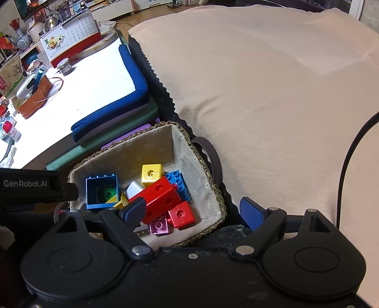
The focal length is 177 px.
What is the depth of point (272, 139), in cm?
19.7
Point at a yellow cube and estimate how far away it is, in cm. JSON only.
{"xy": [151, 174], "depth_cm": 31.1}
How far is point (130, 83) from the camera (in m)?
0.41
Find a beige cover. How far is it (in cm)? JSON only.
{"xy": [271, 94], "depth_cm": 22.3}
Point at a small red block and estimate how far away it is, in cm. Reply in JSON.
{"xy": [181, 214], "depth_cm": 27.5}
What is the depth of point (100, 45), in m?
0.55
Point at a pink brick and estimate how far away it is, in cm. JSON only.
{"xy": [160, 226], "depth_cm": 27.8}
